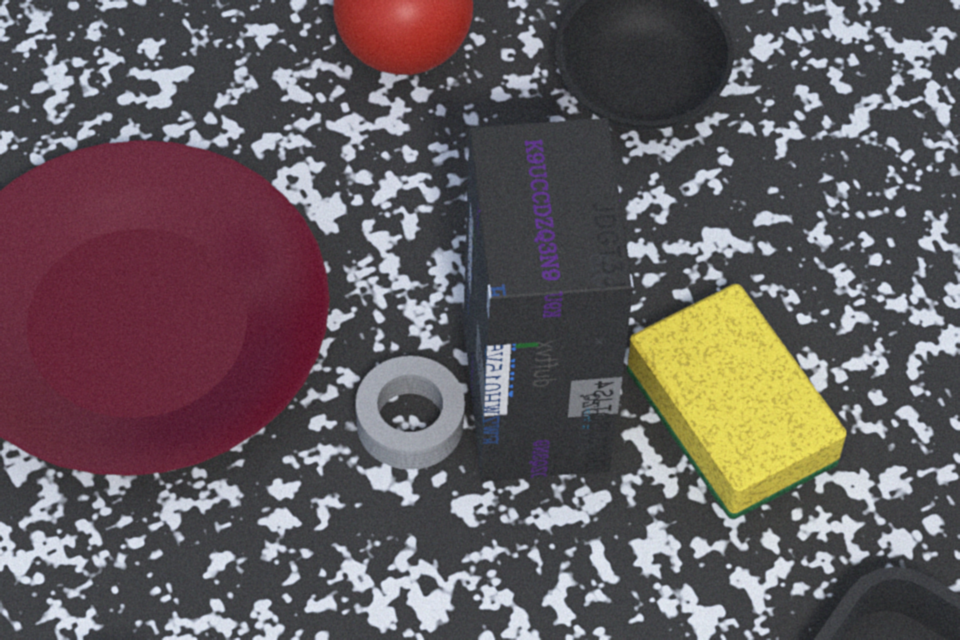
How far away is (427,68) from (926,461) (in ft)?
1.073

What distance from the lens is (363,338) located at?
1.453 m

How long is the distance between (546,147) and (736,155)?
23.3 centimetres

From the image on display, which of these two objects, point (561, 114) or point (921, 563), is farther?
point (561, 114)

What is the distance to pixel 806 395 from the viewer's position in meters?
1.403

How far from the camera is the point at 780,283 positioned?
1.474 meters

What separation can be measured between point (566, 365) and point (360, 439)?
14.5cm

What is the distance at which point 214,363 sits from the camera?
1.439 metres

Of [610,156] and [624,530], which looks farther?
[624,530]

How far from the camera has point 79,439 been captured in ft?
4.611

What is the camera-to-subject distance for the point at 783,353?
1415 mm

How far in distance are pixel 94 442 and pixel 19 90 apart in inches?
8.74

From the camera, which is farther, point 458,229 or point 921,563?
point 458,229

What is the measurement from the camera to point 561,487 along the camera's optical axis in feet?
4.634

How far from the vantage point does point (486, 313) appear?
129.0 centimetres

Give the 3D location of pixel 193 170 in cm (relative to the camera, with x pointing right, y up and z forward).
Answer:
(-14.5, 7.6, 148.0)

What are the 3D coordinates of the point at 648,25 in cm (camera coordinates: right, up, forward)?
(8.9, 15.6, 154.5)
